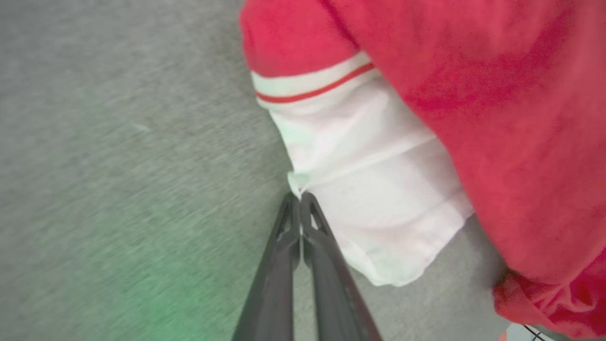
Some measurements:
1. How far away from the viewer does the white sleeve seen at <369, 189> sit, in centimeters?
Approximately 10.6 centimeters.
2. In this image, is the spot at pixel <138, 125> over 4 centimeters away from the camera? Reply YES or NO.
YES.
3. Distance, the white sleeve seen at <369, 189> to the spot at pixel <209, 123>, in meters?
Approximately 0.073 meters.
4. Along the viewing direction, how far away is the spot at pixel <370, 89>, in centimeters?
Approximately 9.7 centimeters.
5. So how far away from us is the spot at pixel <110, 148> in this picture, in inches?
Approximately 3.1 inches.
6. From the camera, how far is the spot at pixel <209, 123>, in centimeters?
Approximately 8.5 centimeters.
